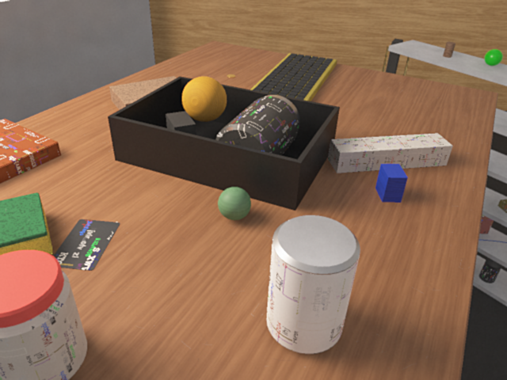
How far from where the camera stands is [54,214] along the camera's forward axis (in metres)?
0.553

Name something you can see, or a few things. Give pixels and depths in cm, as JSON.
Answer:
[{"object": "can", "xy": [310, 283], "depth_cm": 34.0}, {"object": "box", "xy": [388, 152], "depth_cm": 65.7}]

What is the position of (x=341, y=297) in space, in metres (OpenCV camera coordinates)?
(0.073, 0.090, 0.357)

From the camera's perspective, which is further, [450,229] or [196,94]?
[196,94]

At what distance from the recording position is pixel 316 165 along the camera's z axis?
632 millimetres

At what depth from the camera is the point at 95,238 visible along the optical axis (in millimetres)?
516

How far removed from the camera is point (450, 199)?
61.3cm

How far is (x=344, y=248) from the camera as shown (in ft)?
1.155

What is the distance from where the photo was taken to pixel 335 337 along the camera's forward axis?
1.285ft

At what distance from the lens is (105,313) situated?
16.74 inches

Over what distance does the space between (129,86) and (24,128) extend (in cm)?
22.4

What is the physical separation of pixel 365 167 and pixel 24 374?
0.517 metres

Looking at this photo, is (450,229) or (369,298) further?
(450,229)

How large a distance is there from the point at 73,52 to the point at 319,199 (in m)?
0.856

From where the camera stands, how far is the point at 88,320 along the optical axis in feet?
1.372

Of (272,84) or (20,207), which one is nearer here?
(20,207)

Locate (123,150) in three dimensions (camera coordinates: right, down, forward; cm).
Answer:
(-19.8, -6.0, 65.3)

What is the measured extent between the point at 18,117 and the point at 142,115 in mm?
517
